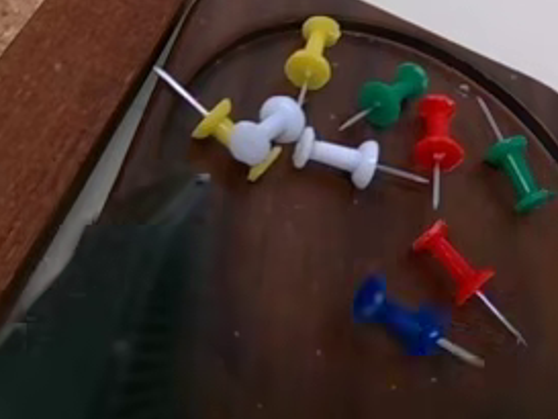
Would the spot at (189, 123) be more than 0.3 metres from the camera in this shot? no
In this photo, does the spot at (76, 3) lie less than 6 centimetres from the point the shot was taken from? no
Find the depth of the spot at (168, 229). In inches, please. From the lens, the spot at (168, 229) is about 3.7 inches away.
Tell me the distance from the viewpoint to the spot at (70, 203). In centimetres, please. The camera sees the spot at (70, 203) at a depth of 11.1 centimetres.
